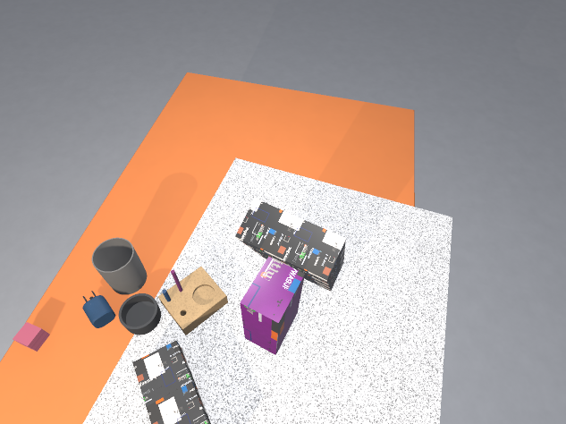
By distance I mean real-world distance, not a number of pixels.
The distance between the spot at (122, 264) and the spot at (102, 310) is 3 inches.
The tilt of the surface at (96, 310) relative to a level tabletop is 1°.
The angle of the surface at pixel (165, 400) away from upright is 90°.
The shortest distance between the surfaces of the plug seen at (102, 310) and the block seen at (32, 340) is 2 inches.
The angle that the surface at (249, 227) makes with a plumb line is 67°.
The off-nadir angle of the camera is 36°.
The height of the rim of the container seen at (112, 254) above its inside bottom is 3 inches.
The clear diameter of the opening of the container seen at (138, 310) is 2 inches.
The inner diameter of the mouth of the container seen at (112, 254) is 2 inches.
